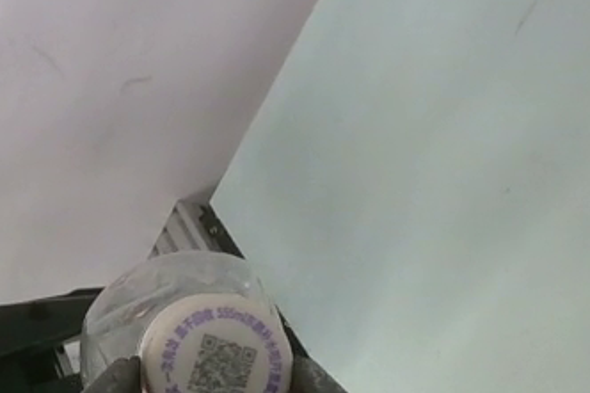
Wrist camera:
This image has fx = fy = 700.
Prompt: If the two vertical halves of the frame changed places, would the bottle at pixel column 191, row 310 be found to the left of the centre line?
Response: No.

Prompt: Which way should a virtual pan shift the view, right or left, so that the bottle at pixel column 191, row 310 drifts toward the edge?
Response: Right.

